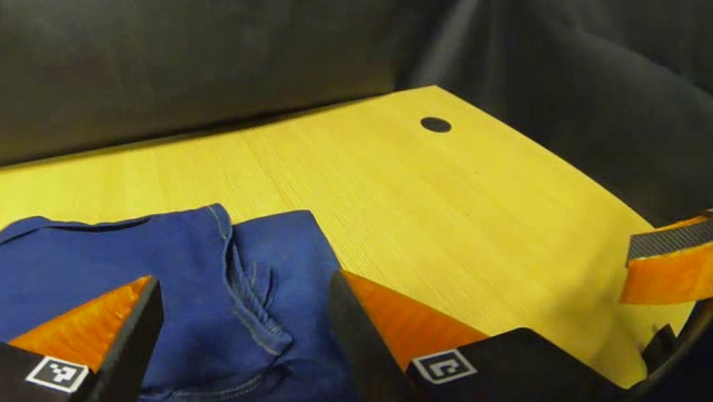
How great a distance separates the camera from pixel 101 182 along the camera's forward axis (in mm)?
351

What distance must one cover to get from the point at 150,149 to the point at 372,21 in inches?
15.85

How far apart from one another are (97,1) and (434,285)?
511mm

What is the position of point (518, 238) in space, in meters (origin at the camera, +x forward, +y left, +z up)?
(0.388, -0.194, -0.058)

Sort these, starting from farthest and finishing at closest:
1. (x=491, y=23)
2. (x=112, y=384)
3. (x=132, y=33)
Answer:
(x=491, y=23) > (x=132, y=33) > (x=112, y=384)

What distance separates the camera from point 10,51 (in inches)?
9.29

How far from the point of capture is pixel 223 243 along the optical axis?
0.974 ft

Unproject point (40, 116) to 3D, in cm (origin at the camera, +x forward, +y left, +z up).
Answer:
(31.6, 40.7, 11.0)

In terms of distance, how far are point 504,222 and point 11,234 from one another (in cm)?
55.0

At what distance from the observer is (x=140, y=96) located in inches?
15.13

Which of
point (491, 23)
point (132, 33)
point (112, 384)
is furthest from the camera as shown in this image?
point (491, 23)

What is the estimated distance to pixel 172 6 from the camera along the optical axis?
0.327m

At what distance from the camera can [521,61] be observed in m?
0.632

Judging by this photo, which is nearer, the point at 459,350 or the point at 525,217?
the point at 459,350

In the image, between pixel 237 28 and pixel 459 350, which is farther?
pixel 237 28

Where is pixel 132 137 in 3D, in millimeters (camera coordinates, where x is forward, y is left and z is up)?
(415, 308, 93)

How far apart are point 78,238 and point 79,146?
207 mm

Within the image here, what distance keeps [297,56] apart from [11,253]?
0.471m

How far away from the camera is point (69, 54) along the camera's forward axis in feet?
0.948

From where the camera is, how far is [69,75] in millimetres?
307

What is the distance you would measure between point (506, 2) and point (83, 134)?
80.2cm

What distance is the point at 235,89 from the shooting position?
45.3 cm
